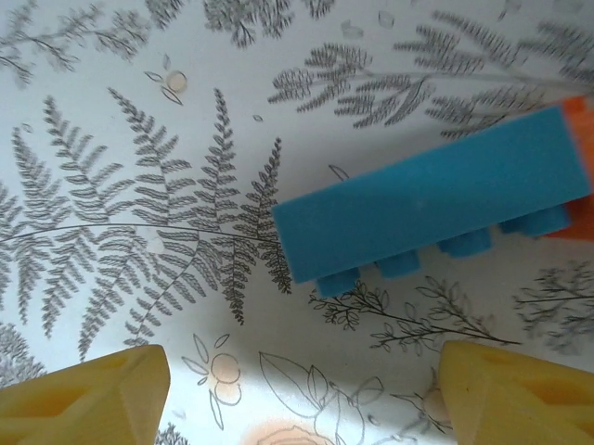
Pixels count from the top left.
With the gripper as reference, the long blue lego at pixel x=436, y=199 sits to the right.
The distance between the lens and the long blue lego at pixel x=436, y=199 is 7.6 centimetres.
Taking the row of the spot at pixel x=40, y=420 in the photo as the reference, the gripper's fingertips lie above it.
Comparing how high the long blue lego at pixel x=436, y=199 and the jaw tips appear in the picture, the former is higher.
